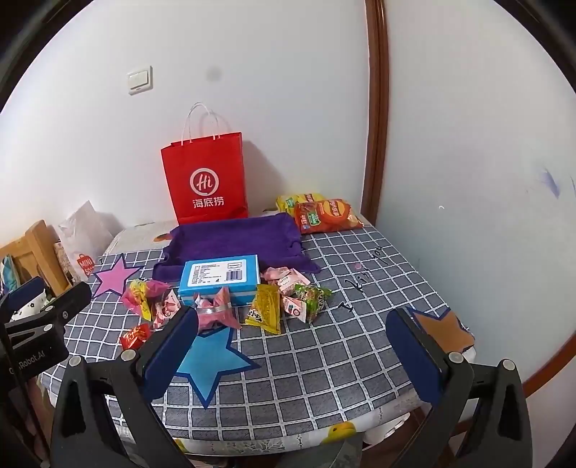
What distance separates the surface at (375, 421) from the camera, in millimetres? About 219 mm.
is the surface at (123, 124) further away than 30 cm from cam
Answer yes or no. Yes.
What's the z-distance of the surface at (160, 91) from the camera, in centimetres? About 47.5 cm.
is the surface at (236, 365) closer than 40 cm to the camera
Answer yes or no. Yes.
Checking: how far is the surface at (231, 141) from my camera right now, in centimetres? About 52.9 cm.
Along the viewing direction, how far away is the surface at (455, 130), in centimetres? About 38.7 cm.
